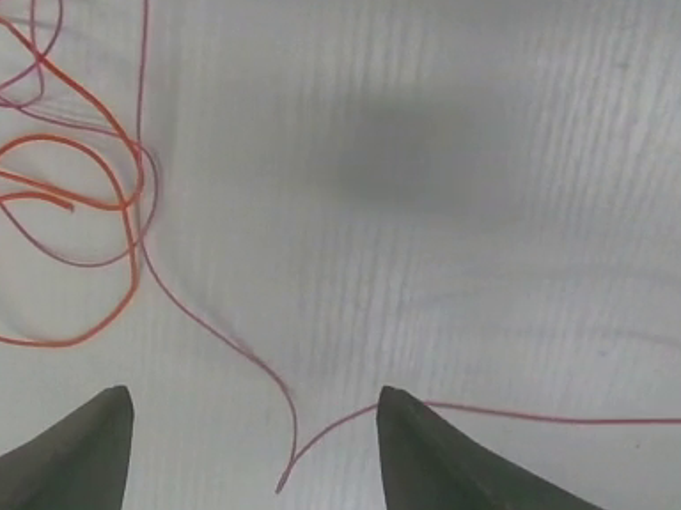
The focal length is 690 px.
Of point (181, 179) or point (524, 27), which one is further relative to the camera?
point (181, 179)

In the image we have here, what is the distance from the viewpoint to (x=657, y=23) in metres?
0.204

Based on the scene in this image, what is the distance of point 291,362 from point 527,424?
0.274 feet

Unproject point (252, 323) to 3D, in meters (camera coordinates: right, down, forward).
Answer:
(-0.032, 0.024, 0.246)

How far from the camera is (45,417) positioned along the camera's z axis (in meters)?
0.273

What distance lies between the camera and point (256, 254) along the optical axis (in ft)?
0.783

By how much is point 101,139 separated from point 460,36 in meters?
0.121

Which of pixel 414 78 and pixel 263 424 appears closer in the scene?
pixel 414 78

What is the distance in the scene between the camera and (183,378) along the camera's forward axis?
0.257 meters

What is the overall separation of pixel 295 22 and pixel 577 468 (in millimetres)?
174

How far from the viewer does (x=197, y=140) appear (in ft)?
0.760

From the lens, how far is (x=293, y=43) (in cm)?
21.9

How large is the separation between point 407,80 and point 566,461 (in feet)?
0.451

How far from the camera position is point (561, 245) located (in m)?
0.222

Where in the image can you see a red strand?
(220, 330)

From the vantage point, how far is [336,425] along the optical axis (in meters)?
0.251

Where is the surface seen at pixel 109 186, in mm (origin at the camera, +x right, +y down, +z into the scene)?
(-82, -24, 241)

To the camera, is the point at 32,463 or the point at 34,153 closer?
the point at 32,463
